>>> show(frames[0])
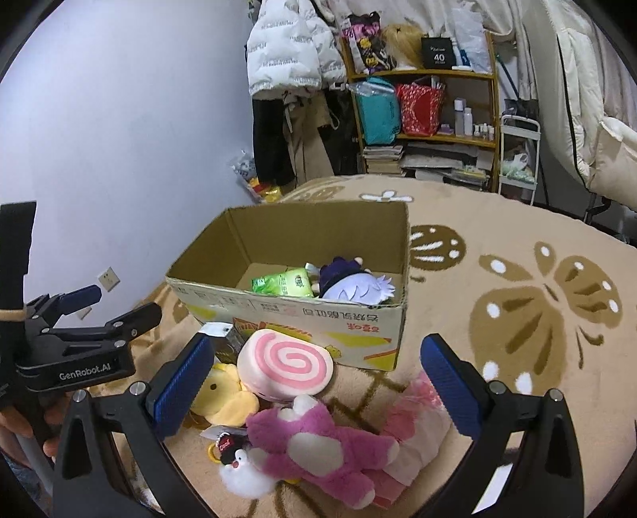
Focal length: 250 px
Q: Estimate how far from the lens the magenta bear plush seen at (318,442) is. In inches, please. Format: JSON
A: {"answer_in": 5.7}
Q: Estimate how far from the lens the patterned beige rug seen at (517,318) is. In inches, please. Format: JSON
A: {"answer_in": 8.6}
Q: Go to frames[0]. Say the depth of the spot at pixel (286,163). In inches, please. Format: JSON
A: {"answer_in": 45.3}
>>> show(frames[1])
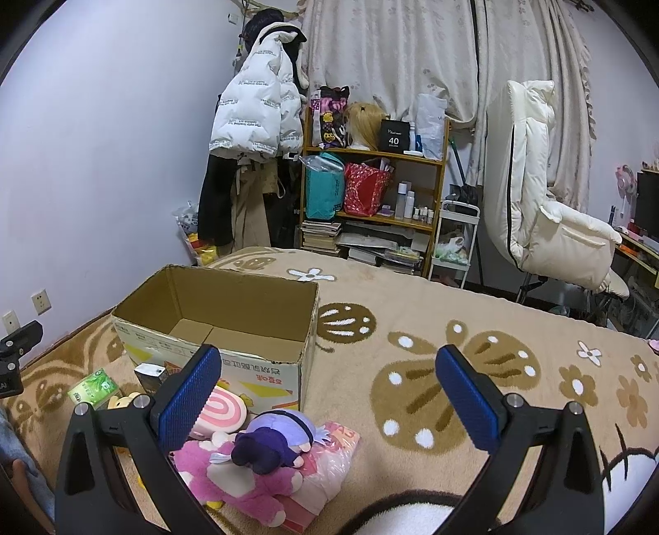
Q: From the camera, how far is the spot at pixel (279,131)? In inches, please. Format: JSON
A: {"answer_in": 37.4}
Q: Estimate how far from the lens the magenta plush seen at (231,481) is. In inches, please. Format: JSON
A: {"answer_in": 5.8}
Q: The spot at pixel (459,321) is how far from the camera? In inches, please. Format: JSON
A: {"answer_in": 17.9}
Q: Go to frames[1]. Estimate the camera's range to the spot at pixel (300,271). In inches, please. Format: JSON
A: {"answer_in": 23.6}
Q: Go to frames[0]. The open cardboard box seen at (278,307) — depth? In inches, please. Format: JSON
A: {"answer_in": 7.5}
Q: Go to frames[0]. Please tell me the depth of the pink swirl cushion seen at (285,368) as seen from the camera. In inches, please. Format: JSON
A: {"answer_in": 7.4}
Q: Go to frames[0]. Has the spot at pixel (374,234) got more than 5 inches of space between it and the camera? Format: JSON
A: {"answer": true}
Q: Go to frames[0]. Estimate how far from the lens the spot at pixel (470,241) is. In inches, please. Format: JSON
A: {"answer_in": 13.3}
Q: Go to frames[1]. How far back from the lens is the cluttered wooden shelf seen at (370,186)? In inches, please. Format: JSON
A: {"answer_in": 45.6}
